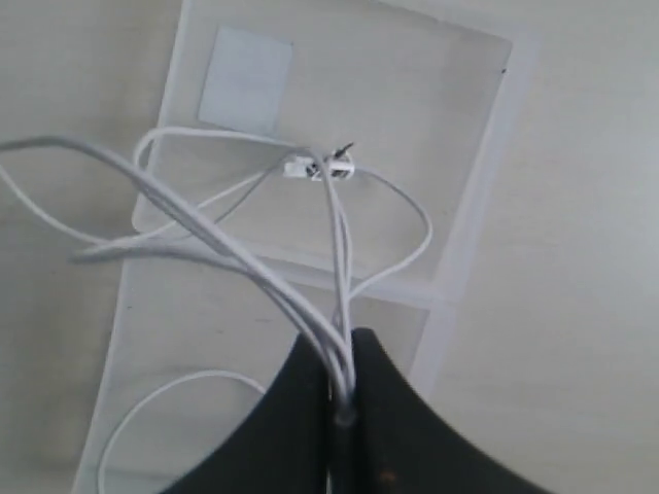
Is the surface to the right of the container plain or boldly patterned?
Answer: Plain, with no bold pattern
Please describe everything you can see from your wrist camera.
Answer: My dark gripper is at the bottom of the view, with several white cables looping up and outward from it. Behind them is a pale, see-through container with two sections, holding a flat whitish rectangle and a small white piece with dark and shiny parts. It all sits over a plain, dull beige-grey surface.
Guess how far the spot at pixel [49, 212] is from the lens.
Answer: around 17.4 centimetres
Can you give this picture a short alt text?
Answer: A dark gripper holds looping white cables above a pale, translucent container with two sections.
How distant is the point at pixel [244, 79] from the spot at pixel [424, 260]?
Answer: around 9.2 centimetres
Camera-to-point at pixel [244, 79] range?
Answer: around 17.3 centimetres
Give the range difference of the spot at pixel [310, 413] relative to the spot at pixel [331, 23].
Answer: around -9.2 centimetres
